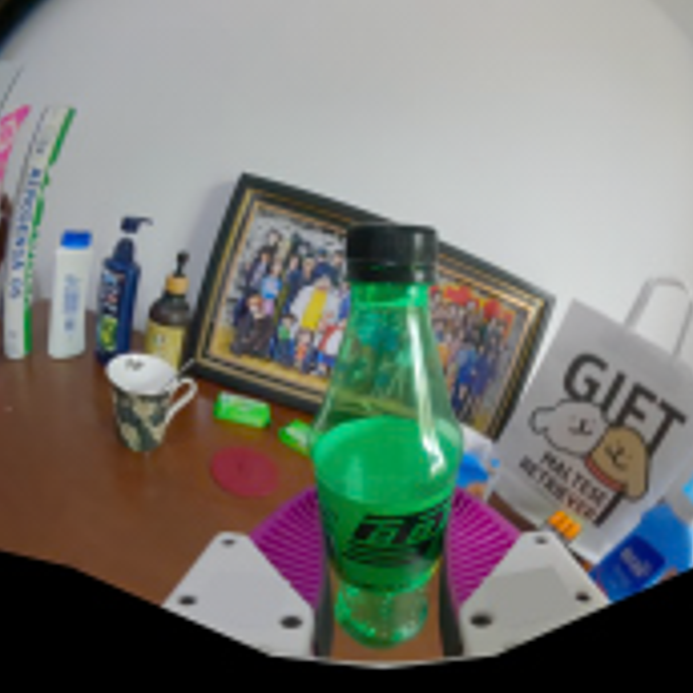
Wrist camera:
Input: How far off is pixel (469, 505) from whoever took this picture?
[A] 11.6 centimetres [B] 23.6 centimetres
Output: A
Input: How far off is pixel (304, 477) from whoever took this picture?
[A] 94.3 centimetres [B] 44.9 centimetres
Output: B
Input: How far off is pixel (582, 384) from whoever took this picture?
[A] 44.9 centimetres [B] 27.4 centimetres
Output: A
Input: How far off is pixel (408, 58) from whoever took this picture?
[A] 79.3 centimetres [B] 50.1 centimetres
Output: B
